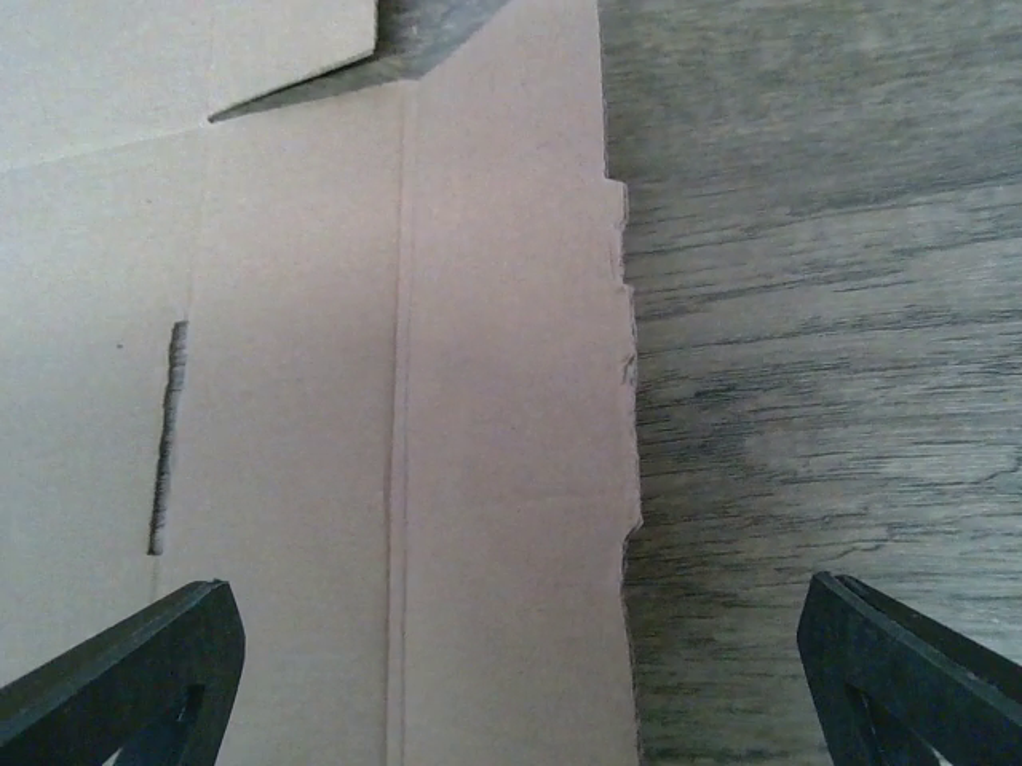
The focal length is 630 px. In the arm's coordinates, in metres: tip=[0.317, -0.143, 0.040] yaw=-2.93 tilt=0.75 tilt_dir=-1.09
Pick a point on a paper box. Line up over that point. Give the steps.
Paper box: at (320, 399)
Where the gripper would land: (557, 605)
Error right in the image ≈ -0.055 m
Error up in the image ≈ 0.045 m
Image right, in the arm's axes = (cos(yaw), sin(yaw)) = (cos(-2.93), sin(-2.93)) = (-0.978, -0.210)
Image up, in the arm's axes = (-sin(yaw), cos(yaw)) = (0.210, -0.978)
Move = error right * image right + error up * image up = -0.055 * (-0.978, -0.210) + 0.045 * (0.210, -0.978) = (0.063, -0.032) m
New position = tip + move = (0.317, -0.143) + (0.063, -0.032) = (0.380, -0.175) m
Length of the move = sqrt(0.063^2 + (-0.032)^2) = 0.071 m
Lined up already (within 0.02 m)? 0.071 >= 0.02, so no
